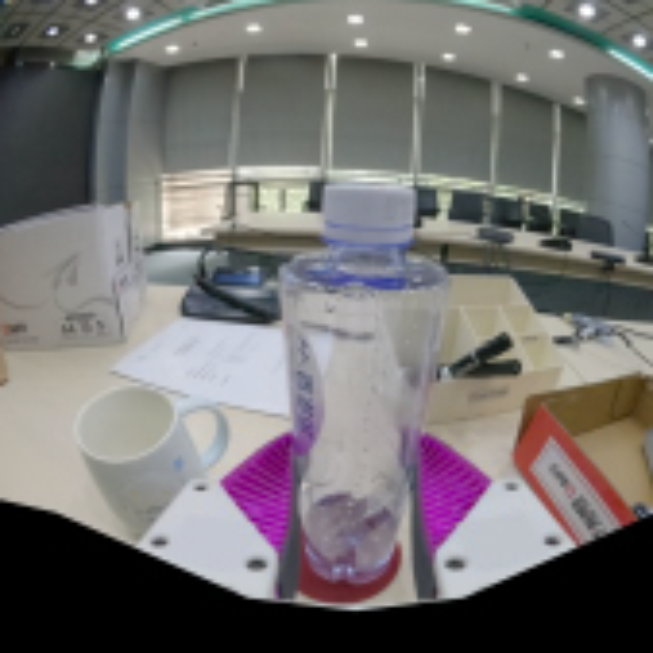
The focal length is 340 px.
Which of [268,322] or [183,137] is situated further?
[183,137]

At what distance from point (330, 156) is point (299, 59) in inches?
66.10

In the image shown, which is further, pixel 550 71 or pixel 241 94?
pixel 241 94

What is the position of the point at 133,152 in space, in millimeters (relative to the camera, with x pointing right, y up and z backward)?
(-2816, 2365, -3707)

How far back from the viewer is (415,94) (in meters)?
4.092

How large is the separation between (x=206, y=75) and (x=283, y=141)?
5.898ft

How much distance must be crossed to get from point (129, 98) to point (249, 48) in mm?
1875

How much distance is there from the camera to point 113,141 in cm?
352.8

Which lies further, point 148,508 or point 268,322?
point 268,322

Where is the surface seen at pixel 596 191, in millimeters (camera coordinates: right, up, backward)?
(3408, 1677, -2973)

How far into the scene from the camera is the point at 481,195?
4283mm

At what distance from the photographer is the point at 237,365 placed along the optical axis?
1.478 ft

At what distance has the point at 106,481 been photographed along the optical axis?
0.157m

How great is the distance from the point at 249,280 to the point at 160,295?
23.7 centimetres

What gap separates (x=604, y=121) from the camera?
2479 mm

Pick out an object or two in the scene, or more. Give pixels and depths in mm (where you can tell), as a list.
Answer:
- open cardboard box [643, 446]
- red packet [569, 481]: 196 mm
- white carton [59, 272]
- clear plastic bottle [357, 338]
- white mug [144, 454]

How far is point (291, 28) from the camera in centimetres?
289.2

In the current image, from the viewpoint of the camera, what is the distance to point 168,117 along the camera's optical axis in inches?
163.39
